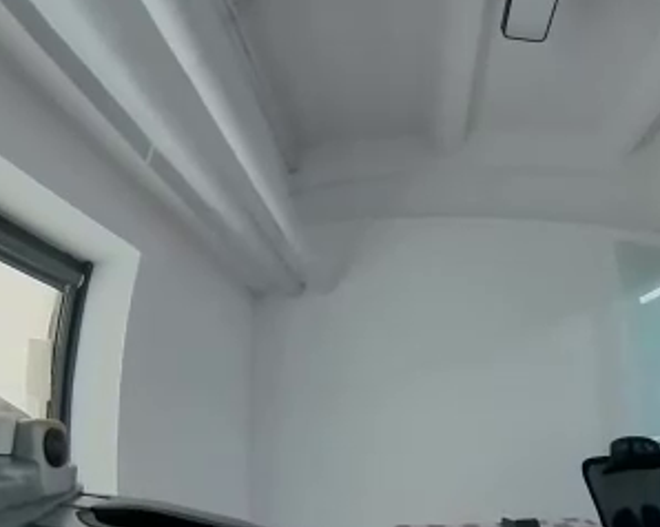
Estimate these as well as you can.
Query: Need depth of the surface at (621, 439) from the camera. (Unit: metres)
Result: 1.07
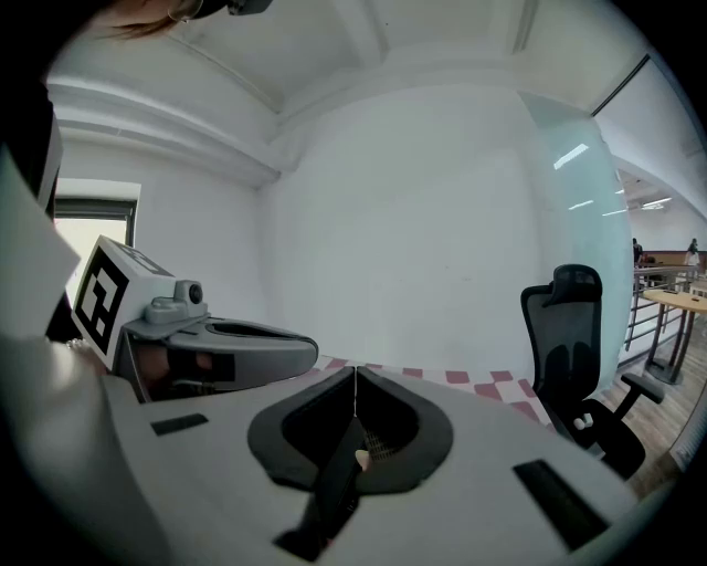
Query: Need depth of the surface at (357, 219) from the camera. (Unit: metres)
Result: 1.11
